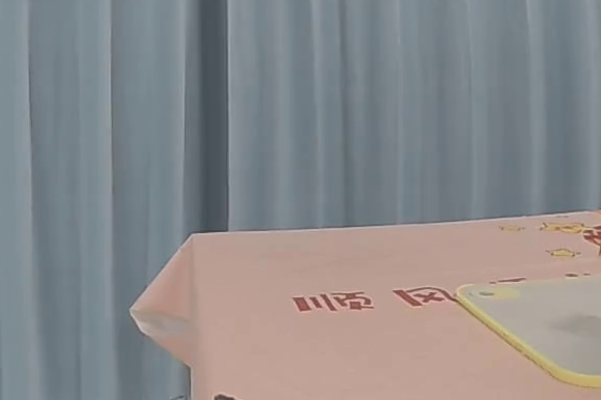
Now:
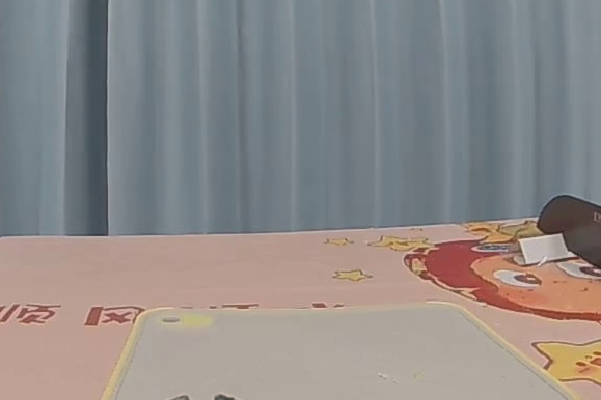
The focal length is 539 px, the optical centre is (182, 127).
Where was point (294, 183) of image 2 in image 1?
[400, 181]
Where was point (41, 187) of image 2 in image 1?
[153, 185]
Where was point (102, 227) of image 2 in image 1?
[215, 224]
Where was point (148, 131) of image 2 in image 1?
[262, 128]
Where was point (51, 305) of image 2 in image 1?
[353, 293]
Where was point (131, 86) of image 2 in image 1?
[247, 85]
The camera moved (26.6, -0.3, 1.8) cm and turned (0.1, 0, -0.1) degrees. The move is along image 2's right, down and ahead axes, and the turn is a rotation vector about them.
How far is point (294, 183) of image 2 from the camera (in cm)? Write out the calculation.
Same point in image 1: (400, 181)
Lens distortion: too large to triangulate
Estimated depth ≈ 123.6 cm
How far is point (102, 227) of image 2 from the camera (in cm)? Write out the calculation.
Same point in image 1: (215, 224)
Lens distortion: small
Corrected for the turn = (215, 224) rotated by (-0.1, 0, 0.1) degrees = (215, 225)
Shift in x = 215 - 102 = 113 px
Pixels from centre = 215 - 182 = 33 px
Depth = (focal length * move right - pixels from centre * move ahead) / shift = (539 * 26.6 - 33 * 1.8) / 113 = (14337.4 - 59.4) / 113 = 14278 / 113 = 126.4 cm
